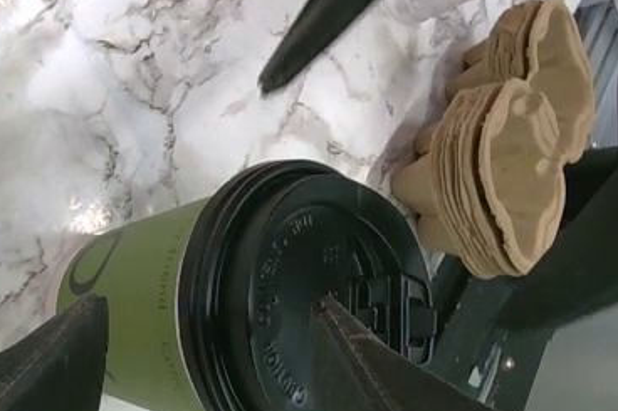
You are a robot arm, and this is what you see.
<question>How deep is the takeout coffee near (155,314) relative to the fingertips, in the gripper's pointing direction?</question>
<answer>0.6 in</answer>
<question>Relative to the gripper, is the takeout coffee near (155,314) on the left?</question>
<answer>yes</answer>
